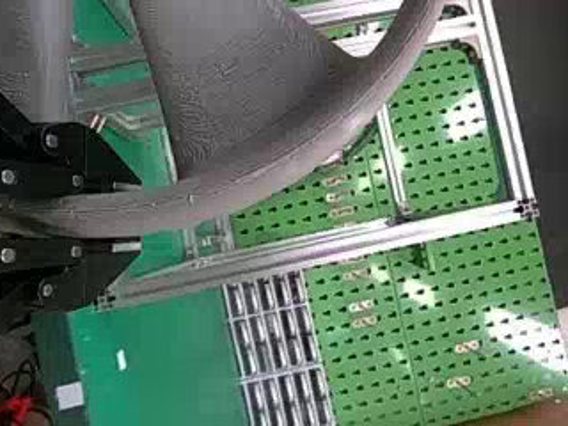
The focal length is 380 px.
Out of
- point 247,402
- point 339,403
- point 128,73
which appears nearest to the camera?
point 128,73

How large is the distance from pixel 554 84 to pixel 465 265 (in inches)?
28.46

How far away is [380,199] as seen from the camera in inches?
47.42

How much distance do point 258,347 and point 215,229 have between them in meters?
0.356

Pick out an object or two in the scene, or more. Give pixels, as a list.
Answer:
- wheel (272, 169)

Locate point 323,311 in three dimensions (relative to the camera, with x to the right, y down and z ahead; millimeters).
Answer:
(125, 307, 1188)

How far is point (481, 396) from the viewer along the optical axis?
46.52 inches

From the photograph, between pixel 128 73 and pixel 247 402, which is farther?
pixel 247 402

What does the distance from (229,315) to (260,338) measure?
10.2 cm

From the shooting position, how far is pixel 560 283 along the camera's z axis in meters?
1.272

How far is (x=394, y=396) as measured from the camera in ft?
3.875

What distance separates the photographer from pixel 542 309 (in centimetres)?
119.7

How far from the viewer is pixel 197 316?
0.748 m

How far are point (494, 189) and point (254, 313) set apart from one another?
847mm

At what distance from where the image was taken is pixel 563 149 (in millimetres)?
1295

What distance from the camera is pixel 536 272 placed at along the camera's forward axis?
120.0cm

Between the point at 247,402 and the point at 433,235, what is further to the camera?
the point at 247,402

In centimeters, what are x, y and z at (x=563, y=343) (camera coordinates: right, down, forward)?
(90.3, 42.2, 119.5)
